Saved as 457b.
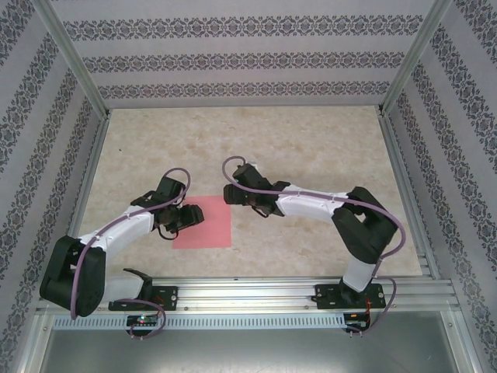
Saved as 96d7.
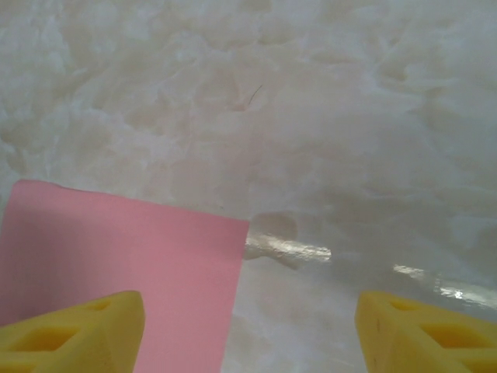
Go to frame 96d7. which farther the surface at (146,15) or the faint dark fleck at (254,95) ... The surface at (146,15)
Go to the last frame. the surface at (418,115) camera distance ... 5.9 inches
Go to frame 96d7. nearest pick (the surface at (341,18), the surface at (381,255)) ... The surface at (381,255)
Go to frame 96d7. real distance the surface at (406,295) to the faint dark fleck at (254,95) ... 5.1 inches
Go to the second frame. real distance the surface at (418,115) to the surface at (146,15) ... 7.6 inches
